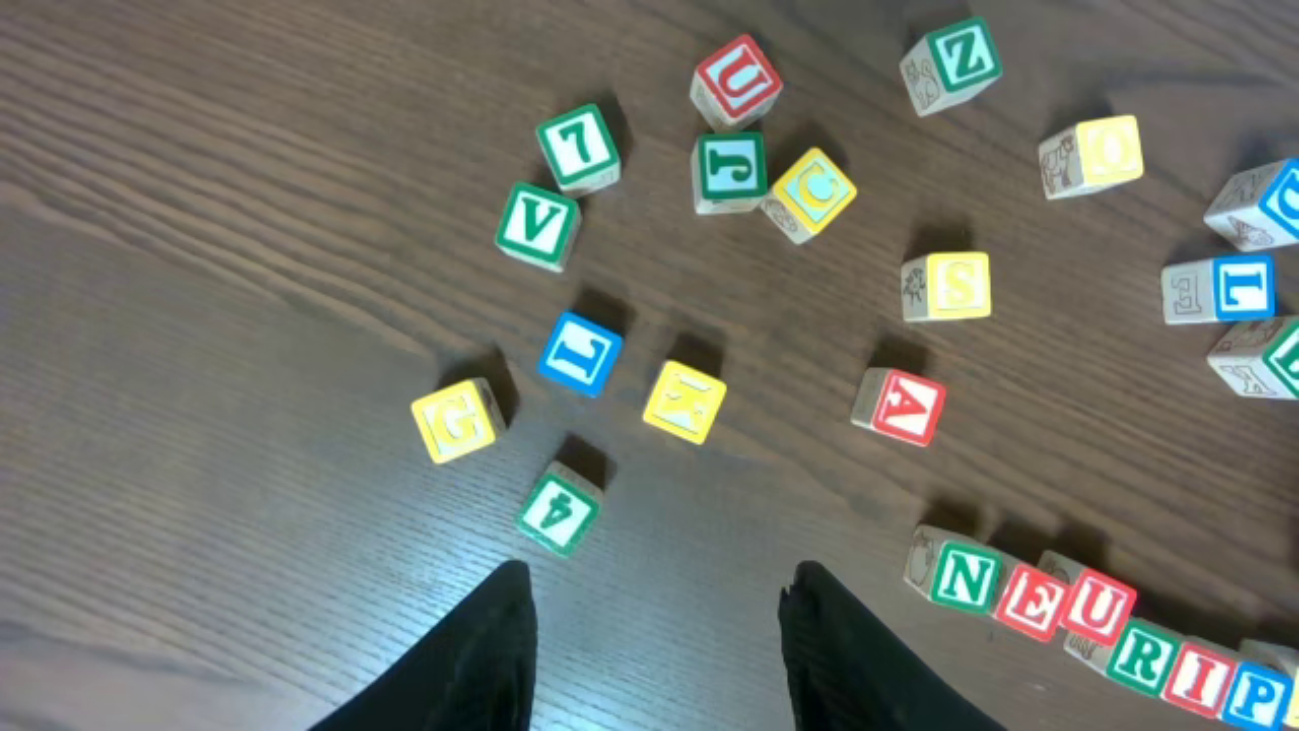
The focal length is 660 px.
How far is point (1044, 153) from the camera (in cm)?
33.1
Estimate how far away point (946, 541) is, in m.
0.309
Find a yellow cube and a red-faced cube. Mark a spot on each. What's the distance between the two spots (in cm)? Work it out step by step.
Yellow cube: at (682, 407), depth ≈ 30.0 cm
Red-faced cube: at (737, 84), depth ≈ 29.9 cm
Gap across the image ≈ 14.9 cm
Depth gap = 30.0 - 29.9 = 0.1 cm
Distance = √(gap across the image² + depth gap²) = √(14.9² + 0.1²) = 14.9 cm
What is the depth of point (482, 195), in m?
0.325
